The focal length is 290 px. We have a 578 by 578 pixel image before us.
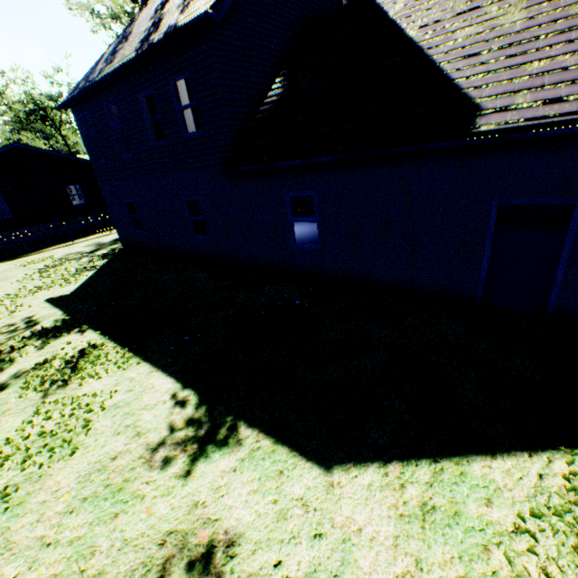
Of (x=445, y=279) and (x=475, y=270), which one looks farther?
(x=445, y=279)

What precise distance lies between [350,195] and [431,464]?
5.70 m

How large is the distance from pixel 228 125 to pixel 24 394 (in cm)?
815

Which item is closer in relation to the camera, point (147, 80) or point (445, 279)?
point (445, 279)

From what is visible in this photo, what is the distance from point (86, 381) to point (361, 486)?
5.32 meters

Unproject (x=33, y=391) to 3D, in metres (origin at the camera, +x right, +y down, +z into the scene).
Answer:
(-4.92, 1.98, 5.57)

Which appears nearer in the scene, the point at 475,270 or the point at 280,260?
the point at 475,270

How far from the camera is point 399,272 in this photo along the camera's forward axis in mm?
7117

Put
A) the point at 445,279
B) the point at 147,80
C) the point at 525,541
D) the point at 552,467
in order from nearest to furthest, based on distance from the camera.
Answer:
the point at 525,541
the point at 552,467
the point at 445,279
the point at 147,80

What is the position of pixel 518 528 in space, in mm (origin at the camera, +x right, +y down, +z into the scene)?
(2151, 2244, 2705)

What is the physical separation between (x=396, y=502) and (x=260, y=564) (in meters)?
1.50

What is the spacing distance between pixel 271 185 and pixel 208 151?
2731 mm

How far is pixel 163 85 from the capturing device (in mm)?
9336

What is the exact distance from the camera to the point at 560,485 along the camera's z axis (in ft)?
10.00

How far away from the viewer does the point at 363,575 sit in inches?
102

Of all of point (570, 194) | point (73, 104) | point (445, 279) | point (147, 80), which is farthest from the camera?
point (73, 104)

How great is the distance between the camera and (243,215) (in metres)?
9.55

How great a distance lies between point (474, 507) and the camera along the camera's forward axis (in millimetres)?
2967

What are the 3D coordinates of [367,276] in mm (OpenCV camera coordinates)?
(2084, -325, 7711)

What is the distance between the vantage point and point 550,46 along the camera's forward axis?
5.04m

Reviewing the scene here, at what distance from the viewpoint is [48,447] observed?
14.2ft

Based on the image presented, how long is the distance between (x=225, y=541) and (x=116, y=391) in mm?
3459

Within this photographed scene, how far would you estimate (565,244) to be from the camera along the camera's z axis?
5070 mm
